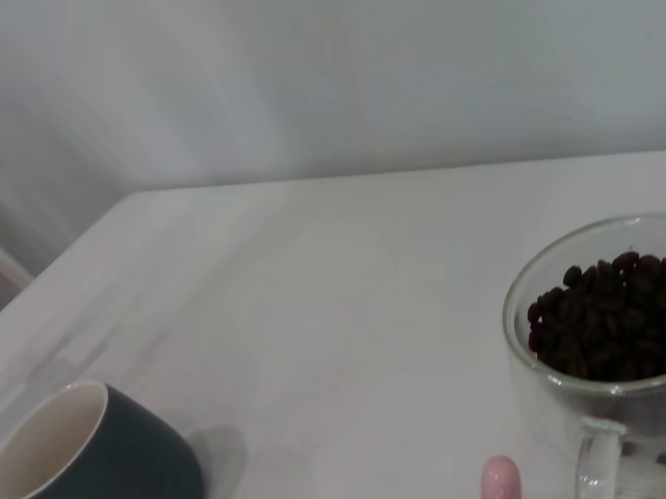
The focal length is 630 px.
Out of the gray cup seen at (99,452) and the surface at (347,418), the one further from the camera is the surface at (347,418).
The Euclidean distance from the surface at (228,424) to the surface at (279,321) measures 9.4 centimeters.
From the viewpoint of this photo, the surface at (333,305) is 49.9 centimeters away.
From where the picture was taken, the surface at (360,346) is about 45.4 centimeters away.
